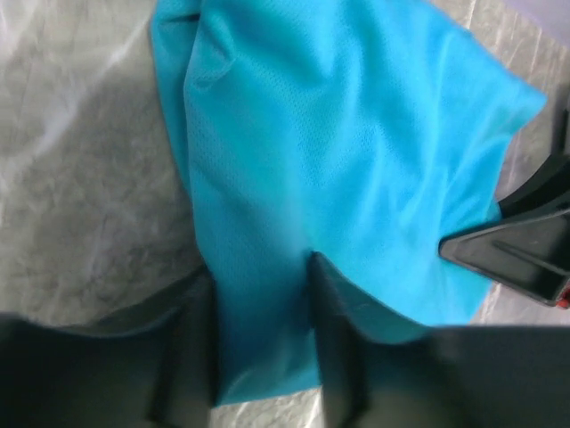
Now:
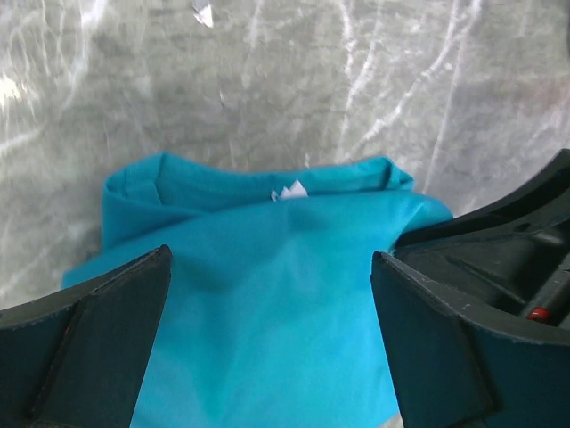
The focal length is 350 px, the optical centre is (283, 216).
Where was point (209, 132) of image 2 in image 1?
out of view
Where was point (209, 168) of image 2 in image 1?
out of view
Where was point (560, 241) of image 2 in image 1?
out of view
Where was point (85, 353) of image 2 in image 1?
on the gripper
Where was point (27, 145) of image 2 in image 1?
out of view
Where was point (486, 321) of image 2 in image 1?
on the gripper
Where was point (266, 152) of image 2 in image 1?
out of view
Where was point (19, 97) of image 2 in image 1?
out of view
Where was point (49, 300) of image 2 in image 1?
on the gripper
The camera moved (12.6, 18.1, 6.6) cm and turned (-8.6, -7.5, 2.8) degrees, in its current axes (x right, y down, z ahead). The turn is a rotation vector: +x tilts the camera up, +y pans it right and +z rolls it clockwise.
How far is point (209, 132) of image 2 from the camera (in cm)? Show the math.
In image 1: out of view, so can't triangulate
Estimated depth ~ 18.7 cm
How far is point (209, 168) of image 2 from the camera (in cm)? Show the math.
In image 1: out of view, so can't triangulate
Estimated depth ~ 18.8 cm
